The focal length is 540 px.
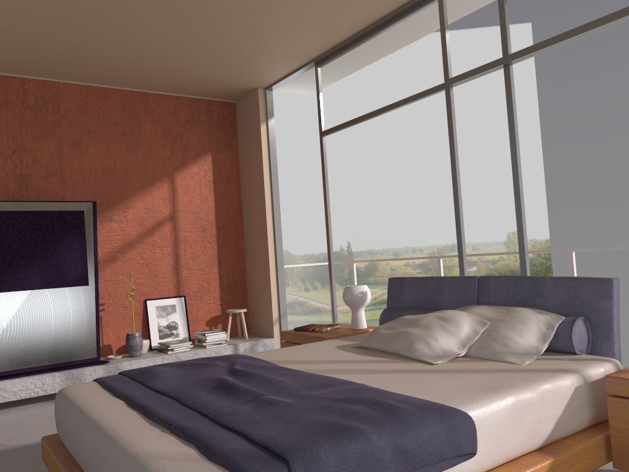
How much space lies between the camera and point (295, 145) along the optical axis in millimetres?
23418

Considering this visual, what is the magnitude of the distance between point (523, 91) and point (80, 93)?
20757 mm

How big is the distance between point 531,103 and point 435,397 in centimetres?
2303

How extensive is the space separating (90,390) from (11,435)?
1860mm

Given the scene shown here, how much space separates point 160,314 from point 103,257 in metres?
0.86

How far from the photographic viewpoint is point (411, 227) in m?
22.9

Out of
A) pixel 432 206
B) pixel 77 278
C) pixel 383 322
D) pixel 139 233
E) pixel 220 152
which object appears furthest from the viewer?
pixel 432 206

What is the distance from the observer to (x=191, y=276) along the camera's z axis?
20.6 feet

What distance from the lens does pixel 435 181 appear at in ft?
75.0

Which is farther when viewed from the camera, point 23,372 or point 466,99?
point 466,99

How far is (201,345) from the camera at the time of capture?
5.88 metres

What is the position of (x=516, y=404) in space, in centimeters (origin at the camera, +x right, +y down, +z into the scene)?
(78, 65, 210)

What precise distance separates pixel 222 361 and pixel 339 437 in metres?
1.54

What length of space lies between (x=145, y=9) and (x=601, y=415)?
160 inches

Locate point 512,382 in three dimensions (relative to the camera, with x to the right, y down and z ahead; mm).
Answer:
(824, 609, 2265)

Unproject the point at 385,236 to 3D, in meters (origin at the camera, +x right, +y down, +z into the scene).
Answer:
(2.99, 0.04, 22.95)

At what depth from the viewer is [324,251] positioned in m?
23.1

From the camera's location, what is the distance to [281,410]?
1963 millimetres

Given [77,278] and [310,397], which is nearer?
[310,397]

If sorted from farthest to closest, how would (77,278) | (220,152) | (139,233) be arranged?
(220,152) > (139,233) > (77,278)

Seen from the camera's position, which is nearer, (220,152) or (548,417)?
(548,417)

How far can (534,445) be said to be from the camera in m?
2.16

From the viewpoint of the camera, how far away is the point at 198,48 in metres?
5.05
